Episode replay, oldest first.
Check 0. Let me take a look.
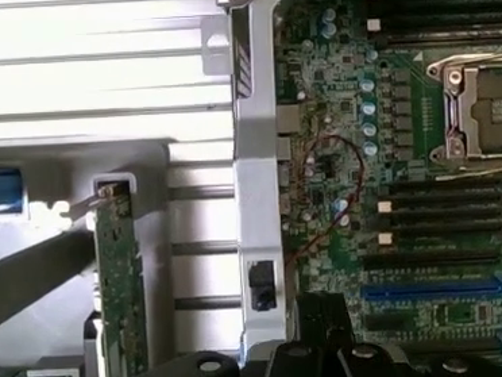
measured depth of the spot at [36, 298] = 31.2 cm.
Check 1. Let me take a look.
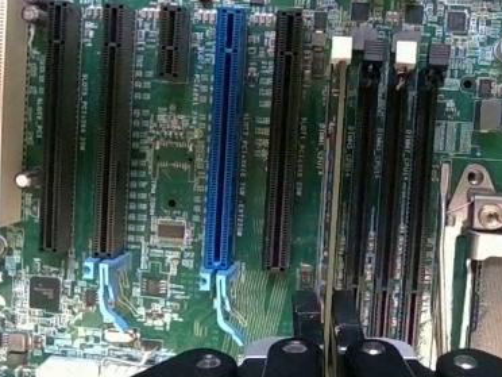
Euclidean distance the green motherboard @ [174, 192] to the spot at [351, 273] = 7.0 cm.
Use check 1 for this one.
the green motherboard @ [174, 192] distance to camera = 19.7 cm.
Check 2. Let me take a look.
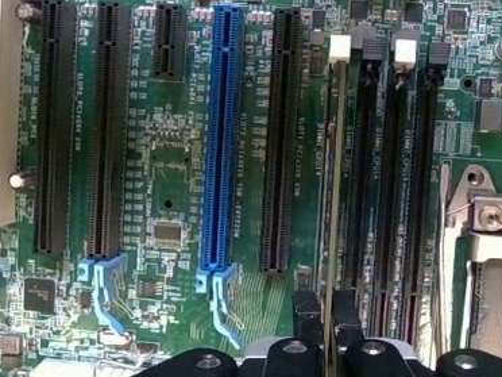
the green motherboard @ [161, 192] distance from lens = 19.5 cm.
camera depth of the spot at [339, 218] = 18.6 cm.
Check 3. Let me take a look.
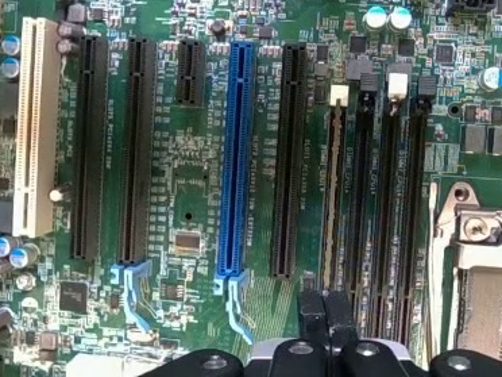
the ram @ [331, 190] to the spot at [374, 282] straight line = 4.0 cm.
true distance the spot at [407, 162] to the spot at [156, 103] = 10.3 cm.
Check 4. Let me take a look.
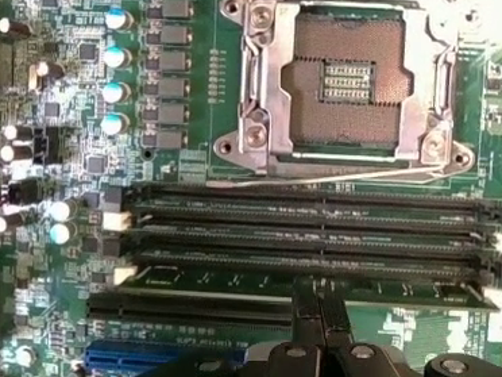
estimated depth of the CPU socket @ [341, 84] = 20.6 cm.
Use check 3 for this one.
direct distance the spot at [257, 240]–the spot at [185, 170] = 4.1 cm.
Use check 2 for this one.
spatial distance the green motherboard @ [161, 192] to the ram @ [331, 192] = 6.1 cm.
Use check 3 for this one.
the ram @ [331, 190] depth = 20.7 cm.
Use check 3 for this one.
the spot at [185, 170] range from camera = 21.8 cm.
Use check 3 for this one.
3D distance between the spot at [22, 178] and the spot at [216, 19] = 9.8 cm.
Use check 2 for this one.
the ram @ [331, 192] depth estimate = 18.5 cm.
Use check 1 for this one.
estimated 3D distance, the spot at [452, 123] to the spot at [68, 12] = 14.0 cm.
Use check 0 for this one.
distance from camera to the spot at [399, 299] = 35.0 cm.
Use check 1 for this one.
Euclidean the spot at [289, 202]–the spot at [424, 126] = 5.4 cm.
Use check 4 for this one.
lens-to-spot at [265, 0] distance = 20.4 cm.
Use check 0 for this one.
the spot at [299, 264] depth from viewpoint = 36.1 cm.
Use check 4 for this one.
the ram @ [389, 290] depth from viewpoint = 20.6 cm.
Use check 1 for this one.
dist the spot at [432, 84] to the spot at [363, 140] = 3.0 cm.
